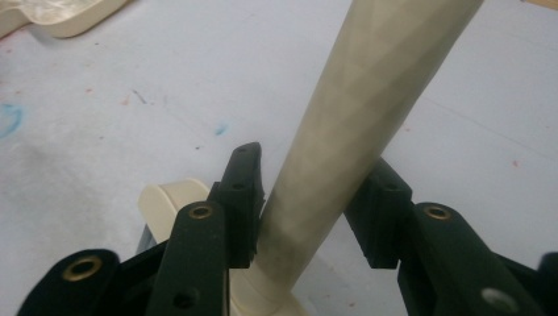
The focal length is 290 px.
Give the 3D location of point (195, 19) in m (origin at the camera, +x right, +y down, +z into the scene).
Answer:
(-0.085, -0.143, 0.293)

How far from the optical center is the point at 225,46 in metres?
0.269

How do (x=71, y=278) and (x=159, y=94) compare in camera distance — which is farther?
(x=159, y=94)

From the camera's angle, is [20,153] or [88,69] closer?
[20,153]

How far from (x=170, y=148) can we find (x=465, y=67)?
0.246 m

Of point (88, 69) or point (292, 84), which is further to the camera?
point (88, 69)

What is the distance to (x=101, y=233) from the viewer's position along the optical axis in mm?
194

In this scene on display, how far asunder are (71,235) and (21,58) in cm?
21.4

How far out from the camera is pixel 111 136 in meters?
0.232

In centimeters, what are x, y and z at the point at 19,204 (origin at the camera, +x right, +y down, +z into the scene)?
(-19.2, 3.5, 21.1)

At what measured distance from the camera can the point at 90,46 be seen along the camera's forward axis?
0.287 metres

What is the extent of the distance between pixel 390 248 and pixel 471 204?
0.141 metres

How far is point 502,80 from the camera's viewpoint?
0.224 metres

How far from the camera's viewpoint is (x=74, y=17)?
28.4 cm

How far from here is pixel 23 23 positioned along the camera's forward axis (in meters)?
0.313

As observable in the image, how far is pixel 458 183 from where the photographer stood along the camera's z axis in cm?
18.8

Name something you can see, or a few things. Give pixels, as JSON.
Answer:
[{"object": "handle", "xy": [367, 98]}]
